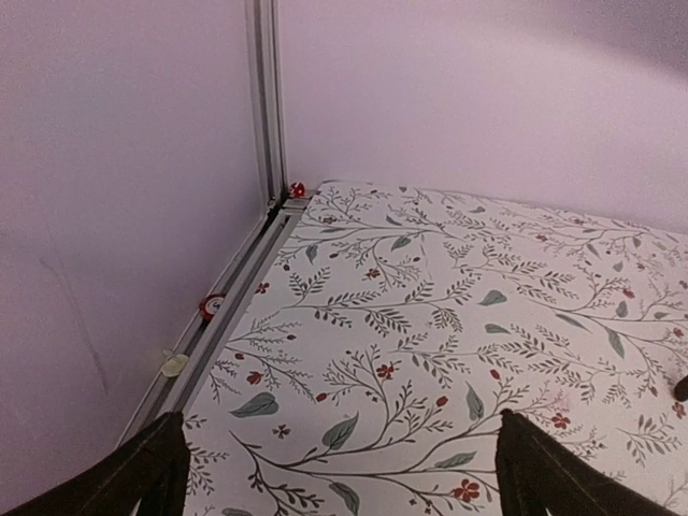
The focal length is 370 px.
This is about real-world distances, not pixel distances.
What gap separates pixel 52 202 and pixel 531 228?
1.585 ft

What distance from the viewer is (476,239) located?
401 millimetres

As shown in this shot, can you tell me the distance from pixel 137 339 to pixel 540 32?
1.770 ft

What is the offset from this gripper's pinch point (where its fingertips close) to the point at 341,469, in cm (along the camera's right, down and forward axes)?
(0.0, 8.2, 10.7)

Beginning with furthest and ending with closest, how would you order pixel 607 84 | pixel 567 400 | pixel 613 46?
1. pixel 607 84
2. pixel 613 46
3. pixel 567 400

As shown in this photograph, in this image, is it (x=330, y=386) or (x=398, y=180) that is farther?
(x=398, y=180)

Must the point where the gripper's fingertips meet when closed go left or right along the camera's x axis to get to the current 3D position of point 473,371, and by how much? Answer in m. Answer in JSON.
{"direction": "right", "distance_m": 0.101}

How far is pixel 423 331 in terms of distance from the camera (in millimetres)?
294

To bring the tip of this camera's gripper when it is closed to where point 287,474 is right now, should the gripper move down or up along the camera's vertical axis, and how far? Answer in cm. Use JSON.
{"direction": "down", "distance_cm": 8.5}

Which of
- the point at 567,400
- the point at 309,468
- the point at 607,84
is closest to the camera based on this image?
the point at 309,468

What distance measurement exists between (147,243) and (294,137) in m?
0.28

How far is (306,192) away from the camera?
531 mm

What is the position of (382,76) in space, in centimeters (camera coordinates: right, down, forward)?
(5.2, -22.2, 42.4)

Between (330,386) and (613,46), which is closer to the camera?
(330,386)

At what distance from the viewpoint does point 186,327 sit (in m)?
0.35

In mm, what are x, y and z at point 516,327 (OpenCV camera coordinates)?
(154, 65, 291)

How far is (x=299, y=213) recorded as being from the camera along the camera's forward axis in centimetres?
47.1

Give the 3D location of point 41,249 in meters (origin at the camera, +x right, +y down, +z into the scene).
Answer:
(-0.180, -0.002, 0.170)

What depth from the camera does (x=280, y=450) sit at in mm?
211

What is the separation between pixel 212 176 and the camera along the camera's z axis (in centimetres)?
37.3

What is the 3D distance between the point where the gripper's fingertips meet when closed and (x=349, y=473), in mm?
134

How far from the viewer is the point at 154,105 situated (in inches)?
10.04

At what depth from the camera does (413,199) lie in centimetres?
47.7

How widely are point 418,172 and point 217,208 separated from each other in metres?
0.27

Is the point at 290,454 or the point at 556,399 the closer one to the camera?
the point at 290,454

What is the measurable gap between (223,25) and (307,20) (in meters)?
0.12

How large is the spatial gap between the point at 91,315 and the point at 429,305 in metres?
0.28
